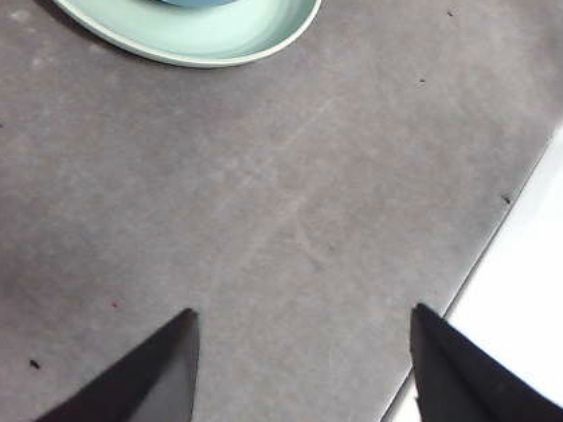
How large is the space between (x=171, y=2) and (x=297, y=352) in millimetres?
215

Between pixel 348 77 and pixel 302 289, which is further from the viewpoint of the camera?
pixel 348 77

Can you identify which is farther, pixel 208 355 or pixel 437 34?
pixel 437 34

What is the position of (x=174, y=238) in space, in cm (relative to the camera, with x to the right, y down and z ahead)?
(-5.8, 1.5, 33.2)

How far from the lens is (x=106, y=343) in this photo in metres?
0.30

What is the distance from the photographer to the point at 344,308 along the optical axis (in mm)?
356

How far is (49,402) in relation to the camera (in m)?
0.28

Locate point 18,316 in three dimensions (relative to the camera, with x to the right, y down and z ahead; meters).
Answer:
(-0.121, 0.048, 0.291)

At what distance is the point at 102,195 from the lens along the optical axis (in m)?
0.33

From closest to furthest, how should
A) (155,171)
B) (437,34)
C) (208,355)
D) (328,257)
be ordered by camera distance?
1. (208,355)
2. (155,171)
3. (328,257)
4. (437,34)

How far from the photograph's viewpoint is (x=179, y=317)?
118mm

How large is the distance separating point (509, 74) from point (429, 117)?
0.341 ft

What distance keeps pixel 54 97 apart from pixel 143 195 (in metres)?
0.07

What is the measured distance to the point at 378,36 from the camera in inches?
17.56

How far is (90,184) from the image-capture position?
0.33 m

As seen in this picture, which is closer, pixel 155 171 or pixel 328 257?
pixel 155 171

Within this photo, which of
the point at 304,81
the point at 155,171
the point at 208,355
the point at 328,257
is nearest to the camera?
the point at 208,355

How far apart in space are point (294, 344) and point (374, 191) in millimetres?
116

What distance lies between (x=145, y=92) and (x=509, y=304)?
0.27m

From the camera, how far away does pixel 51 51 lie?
343 mm

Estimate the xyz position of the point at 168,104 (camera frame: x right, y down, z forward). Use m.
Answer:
(-0.066, -0.063, 0.360)

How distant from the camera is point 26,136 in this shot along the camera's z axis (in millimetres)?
320

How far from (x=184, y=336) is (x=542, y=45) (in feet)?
1.65
